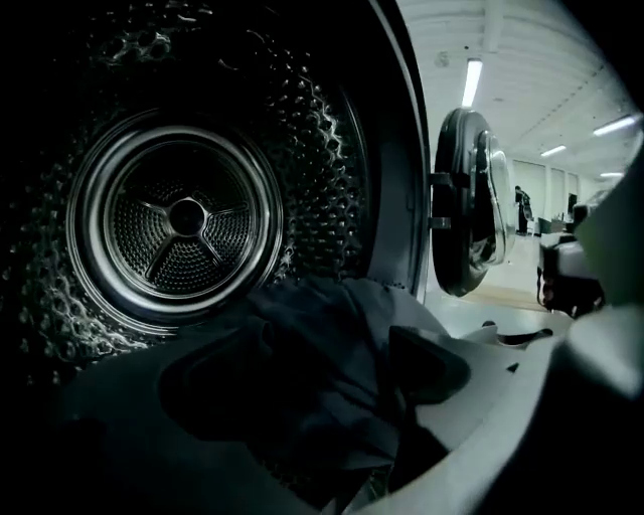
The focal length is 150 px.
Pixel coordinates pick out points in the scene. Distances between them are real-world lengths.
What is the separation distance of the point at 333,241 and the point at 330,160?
20.6 centimetres

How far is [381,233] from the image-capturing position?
0.800 ft

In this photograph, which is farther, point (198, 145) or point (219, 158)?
point (219, 158)

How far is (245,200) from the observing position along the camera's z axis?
437 mm

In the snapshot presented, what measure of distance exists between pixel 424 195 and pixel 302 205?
13.59 inches

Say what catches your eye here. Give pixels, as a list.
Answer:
- dark garment [322,353]

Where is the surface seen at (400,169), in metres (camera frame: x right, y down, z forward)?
(0.117, -0.130, 0.193)

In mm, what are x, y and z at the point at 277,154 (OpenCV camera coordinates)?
(-136, -310, 399)

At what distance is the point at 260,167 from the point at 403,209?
43.4cm

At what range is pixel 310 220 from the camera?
44.5 cm

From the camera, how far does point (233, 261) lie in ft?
1.413

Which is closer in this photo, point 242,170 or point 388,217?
point 388,217

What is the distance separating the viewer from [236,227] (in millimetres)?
429

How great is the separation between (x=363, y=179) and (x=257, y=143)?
34.8 cm

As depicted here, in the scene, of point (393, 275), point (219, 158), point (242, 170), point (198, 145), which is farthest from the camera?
point (242, 170)

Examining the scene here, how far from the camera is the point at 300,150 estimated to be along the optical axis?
0.358 metres

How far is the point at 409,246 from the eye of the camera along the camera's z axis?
216 mm

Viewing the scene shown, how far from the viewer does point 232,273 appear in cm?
43.0
